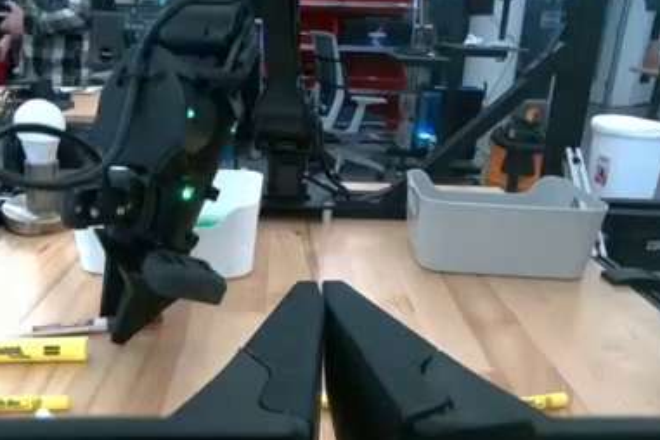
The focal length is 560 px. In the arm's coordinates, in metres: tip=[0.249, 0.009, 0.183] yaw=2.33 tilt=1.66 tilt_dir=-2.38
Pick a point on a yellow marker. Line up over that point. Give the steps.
Yellow marker: at (16, 349)
Spot straight below the gripper: below the image
Offset right in the image ~ -0.203 m
Offset up in the image ~ 0.288 m
Image right, in the arm's axes = (cos(yaw), sin(yaw)) = (cos(2.33), sin(2.33)) = (-0.688, 0.725)
Image up, in the arm's axes = (-sin(yaw), cos(yaw)) = (-0.725, -0.688)
Move = offset right * image right + offset up * image up = -0.203 * (-0.688, 0.725) + 0.288 * (-0.725, -0.688) = (-0.069, -0.345) m
New position = tip + move = (0.249, 0.009) + (-0.069, -0.345) = (0.180, -0.336) m
Length of the move = sqrt((-0.069)**2 + (-0.345)**2) = 0.352 m
Lined up already (within 0.02 m)? 0.352 >= 0.02, so no
